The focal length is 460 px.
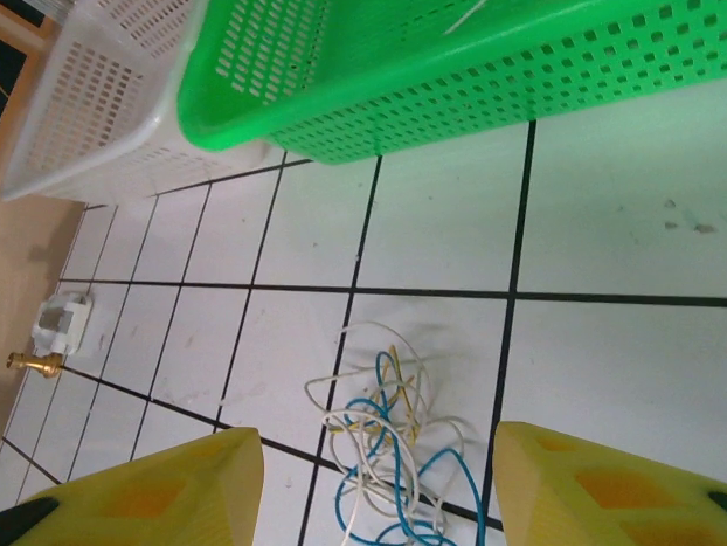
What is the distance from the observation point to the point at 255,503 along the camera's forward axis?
88 millimetres

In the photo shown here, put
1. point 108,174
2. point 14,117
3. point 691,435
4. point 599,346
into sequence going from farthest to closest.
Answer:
point 14,117, point 108,174, point 599,346, point 691,435

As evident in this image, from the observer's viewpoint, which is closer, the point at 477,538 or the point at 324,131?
the point at 477,538

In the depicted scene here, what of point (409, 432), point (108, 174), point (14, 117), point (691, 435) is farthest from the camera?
point (14, 117)

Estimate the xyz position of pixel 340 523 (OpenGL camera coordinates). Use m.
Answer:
(-0.012, -0.128, -0.234)

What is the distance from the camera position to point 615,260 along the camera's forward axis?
195mm

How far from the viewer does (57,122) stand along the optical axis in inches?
20.68

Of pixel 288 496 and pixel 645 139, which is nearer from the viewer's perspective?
pixel 645 139

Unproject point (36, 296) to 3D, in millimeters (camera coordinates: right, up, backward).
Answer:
(-458, -33, -643)

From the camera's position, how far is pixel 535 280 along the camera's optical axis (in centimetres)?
21.4

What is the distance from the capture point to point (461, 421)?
0.215 meters

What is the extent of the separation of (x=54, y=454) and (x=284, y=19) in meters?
0.463

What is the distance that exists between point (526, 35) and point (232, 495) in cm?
14.7

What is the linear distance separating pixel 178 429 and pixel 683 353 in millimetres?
326

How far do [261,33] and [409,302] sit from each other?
218 millimetres

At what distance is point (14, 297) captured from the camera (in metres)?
0.625

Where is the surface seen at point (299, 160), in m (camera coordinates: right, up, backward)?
(-0.049, 0.086, -0.356)

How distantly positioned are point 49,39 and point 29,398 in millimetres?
497

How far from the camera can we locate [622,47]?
0.549 feet

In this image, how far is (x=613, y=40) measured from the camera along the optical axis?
0.533ft

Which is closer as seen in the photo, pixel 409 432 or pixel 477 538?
pixel 477 538

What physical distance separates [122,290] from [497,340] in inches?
16.03

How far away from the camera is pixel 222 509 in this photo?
71 mm
